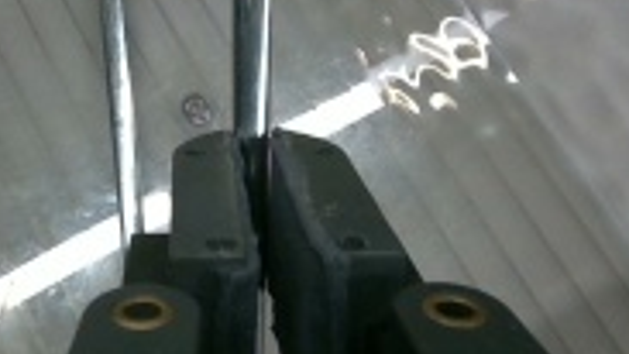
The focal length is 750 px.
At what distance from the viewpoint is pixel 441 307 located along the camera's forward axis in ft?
0.248

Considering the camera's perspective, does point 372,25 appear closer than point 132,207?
No

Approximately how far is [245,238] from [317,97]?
0.106 m

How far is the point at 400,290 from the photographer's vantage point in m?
0.077

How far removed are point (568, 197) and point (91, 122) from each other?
0.377ft

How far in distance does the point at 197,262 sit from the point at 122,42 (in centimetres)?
11.6

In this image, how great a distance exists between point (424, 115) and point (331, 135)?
0.024m

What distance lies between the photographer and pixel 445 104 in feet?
0.623

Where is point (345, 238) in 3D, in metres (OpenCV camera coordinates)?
(0.003, 0.006, 0.081)

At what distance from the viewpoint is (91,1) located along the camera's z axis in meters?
0.183

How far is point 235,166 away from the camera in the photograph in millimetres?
99

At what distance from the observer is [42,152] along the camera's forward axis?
17.0 cm

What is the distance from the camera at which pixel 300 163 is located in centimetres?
9.7

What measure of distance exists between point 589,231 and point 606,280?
11 millimetres

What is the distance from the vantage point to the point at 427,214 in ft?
0.596

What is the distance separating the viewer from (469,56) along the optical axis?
0.636ft

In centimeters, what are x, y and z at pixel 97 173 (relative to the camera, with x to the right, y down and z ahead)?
(-5.1, -0.1, 17.1)

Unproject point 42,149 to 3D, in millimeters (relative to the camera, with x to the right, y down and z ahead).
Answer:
(-65, -6, 170)
